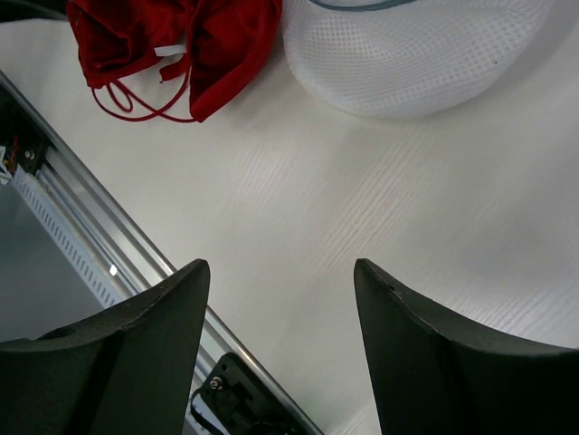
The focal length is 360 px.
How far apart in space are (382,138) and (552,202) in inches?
4.86

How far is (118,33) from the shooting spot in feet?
1.247

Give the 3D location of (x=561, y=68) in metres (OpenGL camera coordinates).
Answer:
(0.173, 0.096, -0.223)

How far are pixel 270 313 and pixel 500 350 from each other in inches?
11.69

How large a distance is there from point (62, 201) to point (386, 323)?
1.763 feet

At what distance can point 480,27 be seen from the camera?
20.8 centimetres

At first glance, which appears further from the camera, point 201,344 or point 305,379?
point 201,344

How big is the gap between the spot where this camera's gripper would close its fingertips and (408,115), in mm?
167

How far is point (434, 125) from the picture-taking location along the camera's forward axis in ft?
0.858

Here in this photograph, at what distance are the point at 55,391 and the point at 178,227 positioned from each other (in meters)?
0.358

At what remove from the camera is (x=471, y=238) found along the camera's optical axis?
255mm

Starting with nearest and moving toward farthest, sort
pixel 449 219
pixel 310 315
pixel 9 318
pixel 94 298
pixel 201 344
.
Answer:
pixel 449 219 → pixel 310 315 → pixel 201 344 → pixel 94 298 → pixel 9 318

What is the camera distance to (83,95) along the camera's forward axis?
18.57 inches

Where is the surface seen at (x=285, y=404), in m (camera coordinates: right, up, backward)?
(-0.004, -0.179, -0.343)

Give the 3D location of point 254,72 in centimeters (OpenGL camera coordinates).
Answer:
(-2.8, 12.0, -28.6)

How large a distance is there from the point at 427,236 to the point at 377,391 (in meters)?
0.179

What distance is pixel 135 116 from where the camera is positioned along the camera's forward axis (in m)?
0.423

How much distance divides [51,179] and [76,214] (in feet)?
0.261

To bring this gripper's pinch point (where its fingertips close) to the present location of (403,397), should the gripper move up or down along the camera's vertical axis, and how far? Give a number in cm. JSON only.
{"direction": "down", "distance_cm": 2.5}

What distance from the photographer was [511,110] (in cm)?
23.7

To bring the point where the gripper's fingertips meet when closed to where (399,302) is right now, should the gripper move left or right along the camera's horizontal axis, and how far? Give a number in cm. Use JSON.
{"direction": "right", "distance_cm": 3.4}

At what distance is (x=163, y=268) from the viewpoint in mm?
414

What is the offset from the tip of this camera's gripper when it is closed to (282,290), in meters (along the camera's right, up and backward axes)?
(-0.003, -0.046, -0.188)

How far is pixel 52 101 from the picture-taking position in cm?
50.9

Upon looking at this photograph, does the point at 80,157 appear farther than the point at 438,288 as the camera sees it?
Yes

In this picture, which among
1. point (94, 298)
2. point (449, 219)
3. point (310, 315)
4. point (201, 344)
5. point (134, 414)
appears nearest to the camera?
point (134, 414)

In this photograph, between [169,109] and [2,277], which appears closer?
[169,109]
